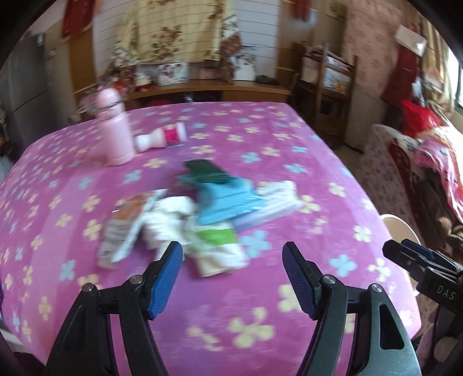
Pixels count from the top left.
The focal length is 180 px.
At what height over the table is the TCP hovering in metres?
0.081
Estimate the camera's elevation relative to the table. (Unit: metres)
0.199
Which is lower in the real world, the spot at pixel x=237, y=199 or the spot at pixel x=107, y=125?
spot at pixel x=237, y=199
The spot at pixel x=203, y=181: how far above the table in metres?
0.045
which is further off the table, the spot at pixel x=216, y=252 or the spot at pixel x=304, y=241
spot at pixel x=216, y=252
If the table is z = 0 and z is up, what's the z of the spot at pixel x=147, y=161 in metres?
0.000
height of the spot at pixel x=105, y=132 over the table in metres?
0.084
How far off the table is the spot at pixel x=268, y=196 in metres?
0.021
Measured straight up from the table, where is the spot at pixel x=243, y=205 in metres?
0.035
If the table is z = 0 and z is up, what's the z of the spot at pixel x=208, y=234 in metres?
0.025
